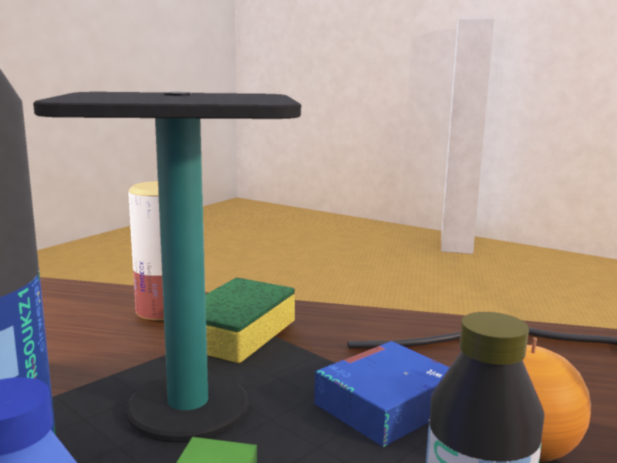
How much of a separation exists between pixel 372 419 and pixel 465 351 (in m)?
0.16

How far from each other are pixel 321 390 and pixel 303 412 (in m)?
0.02

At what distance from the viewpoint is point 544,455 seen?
38.9 cm

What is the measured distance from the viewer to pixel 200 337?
0.45 m

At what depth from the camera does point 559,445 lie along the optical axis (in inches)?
15.15

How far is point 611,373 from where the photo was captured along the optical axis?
540 mm

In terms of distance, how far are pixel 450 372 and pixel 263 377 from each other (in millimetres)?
247

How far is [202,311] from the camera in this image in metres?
0.44

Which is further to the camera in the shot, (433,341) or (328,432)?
(433,341)

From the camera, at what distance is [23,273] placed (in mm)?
273

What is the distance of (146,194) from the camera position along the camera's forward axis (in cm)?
59.1

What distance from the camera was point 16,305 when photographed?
269mm

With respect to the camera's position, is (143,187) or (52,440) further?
(143,187)

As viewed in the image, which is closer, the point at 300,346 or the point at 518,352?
the point at 518,352

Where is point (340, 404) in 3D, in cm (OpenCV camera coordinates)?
(2.3, 12.5, 45.4)

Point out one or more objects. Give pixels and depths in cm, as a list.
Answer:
- sponge [245, 317]: 54.7 cm
- bottle [487, 397]: 28.1 cm
- box [380, 391]: 44.2 cm

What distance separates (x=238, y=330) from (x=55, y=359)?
0.16 metres

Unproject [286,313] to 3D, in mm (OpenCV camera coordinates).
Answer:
(-21, 79, 609)
